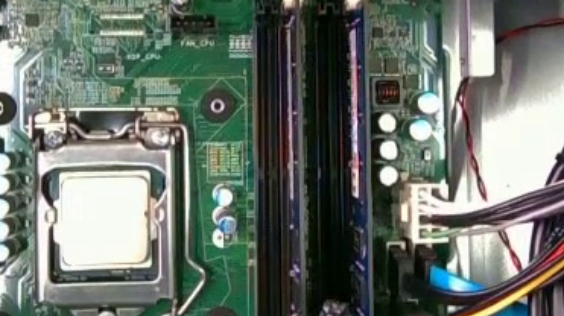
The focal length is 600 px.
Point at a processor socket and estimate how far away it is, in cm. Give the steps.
Pixel: (104, 219)
Edges: (102, 172), (102, 269)
Size in pixels = 269 - 172 = 97 px
Physical size ≈ 3.3 cm
Depth = focal length · physical size / size in pixels = 600 · 3.3 / 97 = 20.4 cm
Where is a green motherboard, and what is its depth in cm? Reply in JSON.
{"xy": [119, 40], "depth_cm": 20.9}
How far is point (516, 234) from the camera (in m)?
0.22
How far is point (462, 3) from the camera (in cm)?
22.4
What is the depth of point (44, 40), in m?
0.21
